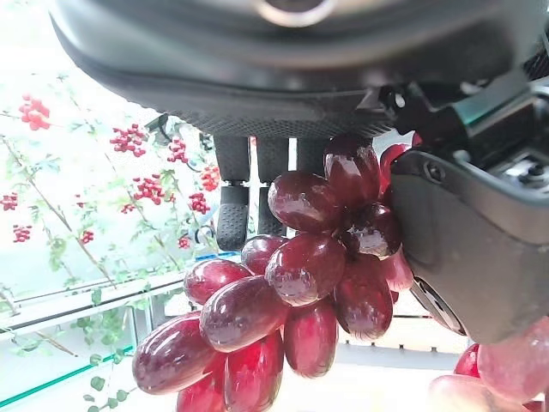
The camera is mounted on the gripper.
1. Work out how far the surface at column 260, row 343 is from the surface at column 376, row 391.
~50.1 centimetres
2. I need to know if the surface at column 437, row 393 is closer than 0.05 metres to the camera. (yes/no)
no
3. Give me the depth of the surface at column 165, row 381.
~7.6 centimetres
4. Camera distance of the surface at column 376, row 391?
~47.0 centimetres
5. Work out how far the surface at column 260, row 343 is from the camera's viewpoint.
~8.4 centimetres
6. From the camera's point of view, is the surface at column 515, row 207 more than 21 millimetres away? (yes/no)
yes
